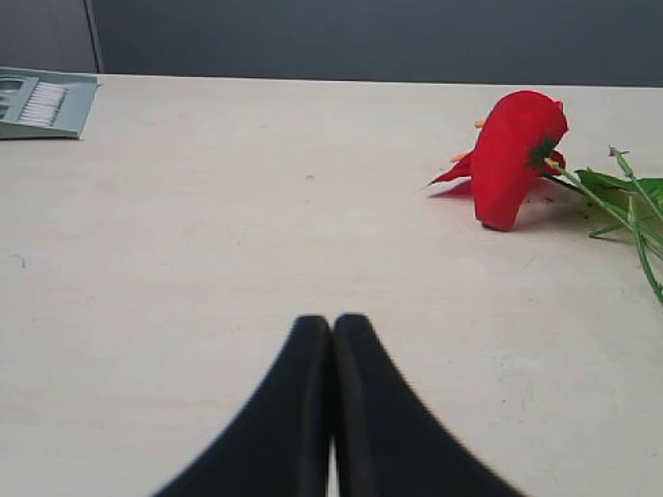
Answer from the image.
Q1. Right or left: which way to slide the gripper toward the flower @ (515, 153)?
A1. Going by the photo, right.

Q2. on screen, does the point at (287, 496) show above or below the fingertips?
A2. The point at (287, 496) appears below the fingertips in the image.

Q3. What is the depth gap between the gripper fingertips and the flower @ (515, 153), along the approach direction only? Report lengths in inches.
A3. Approximately 11.9 inches.

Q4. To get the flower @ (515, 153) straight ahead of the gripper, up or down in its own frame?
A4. Go down.

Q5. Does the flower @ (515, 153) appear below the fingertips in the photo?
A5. No.

